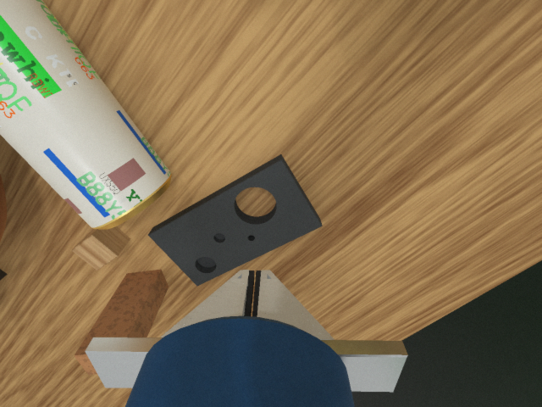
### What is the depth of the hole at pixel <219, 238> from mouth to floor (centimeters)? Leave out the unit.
0.4

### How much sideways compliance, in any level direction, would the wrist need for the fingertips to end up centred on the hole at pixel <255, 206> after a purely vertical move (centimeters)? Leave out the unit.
0.5

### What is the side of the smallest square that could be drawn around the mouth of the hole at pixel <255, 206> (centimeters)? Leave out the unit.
2.8

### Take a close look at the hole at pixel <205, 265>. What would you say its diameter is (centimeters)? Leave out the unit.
1.6

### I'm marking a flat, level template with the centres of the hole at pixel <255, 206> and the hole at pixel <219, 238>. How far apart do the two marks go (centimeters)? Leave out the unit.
3.6

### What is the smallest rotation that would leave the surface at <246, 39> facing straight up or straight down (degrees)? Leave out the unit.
0

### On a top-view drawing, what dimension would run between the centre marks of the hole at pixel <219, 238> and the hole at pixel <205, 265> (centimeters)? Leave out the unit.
2.8

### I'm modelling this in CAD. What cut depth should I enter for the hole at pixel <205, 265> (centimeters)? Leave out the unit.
0.7

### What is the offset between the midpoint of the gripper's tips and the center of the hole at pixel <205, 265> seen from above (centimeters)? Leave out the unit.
6.2

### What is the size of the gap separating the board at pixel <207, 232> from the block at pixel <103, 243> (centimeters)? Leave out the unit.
2.1

